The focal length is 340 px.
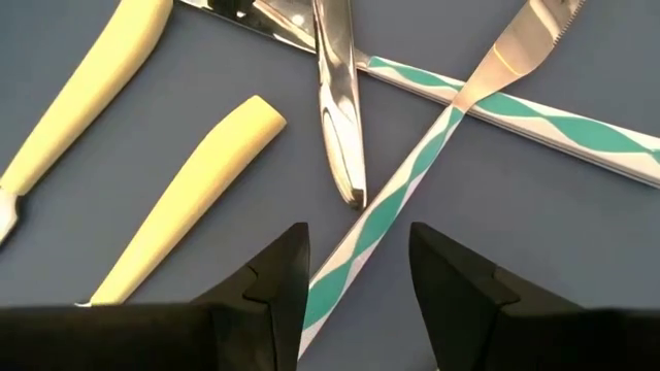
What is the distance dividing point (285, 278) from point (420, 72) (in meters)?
0.103

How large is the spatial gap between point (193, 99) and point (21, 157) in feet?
0.264

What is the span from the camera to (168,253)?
0.143 metres

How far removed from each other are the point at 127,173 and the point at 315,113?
8.8cm

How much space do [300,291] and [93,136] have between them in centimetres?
13.2

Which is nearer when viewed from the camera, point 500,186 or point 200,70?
point 500,186

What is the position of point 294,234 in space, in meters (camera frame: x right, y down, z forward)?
(-0.010, 0.013, 0.094)

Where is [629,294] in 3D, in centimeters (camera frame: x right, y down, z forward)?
(10.8, 3.9, 12.1)

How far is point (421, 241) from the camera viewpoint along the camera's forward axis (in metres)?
0.096

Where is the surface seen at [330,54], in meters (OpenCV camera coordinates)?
(0.000, -0.054, 0.138)

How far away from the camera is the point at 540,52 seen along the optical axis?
0.129 m

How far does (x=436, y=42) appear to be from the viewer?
0.455 ft

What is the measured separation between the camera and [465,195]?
5.15 inches

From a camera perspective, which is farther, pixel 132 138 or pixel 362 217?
pixel 132 138

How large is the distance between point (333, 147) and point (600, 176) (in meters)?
0.102

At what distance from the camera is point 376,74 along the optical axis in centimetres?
13.7

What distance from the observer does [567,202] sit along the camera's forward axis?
12.6 centimetres

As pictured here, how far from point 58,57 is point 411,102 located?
16.8 centimetres

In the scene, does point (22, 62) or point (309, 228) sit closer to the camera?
point (309, 228)

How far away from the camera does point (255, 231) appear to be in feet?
0.457

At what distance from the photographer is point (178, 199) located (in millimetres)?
136
